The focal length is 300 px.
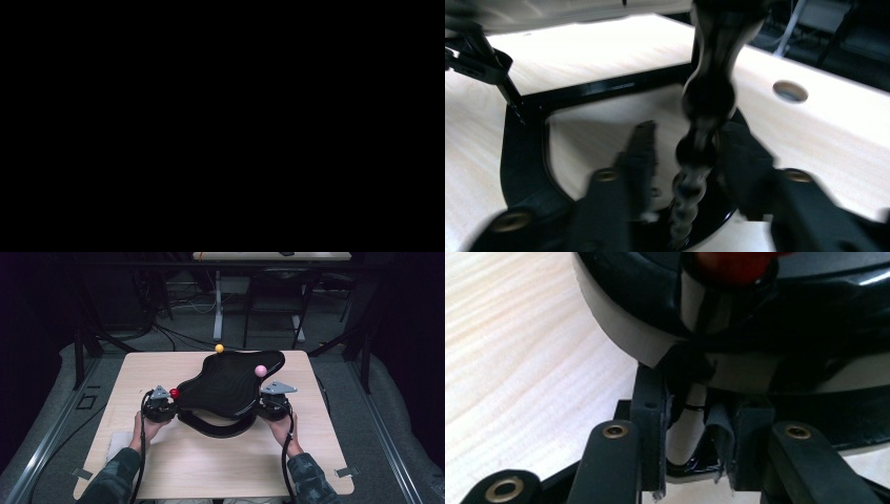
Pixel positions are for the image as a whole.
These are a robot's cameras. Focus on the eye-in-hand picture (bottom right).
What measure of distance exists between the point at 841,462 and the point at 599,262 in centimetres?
6.9

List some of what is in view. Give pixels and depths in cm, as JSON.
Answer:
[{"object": "pale post", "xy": [682, 429], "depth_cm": 9.5}]

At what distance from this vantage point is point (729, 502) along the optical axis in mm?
143

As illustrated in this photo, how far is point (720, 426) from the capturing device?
0.083 metres

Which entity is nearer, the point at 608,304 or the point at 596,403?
the point at 608,304

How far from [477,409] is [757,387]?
153 millimetres

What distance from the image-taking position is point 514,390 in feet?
0.549

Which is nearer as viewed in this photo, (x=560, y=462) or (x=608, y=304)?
(x=608, y=304)

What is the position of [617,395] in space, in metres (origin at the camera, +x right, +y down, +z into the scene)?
(-0.028, 0.010, 0.168)

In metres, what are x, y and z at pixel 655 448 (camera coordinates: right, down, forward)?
(-0.003, 0.018, 0.078)

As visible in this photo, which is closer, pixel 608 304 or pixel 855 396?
pixel 608 304

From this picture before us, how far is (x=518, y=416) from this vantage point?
6.29 inches

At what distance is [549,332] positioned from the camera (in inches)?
7.40

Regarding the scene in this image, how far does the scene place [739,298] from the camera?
0.055 m

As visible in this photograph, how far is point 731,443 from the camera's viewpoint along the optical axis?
0.264 ft

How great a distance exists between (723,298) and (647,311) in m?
0.019

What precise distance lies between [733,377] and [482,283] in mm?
210

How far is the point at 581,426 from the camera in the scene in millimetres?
158
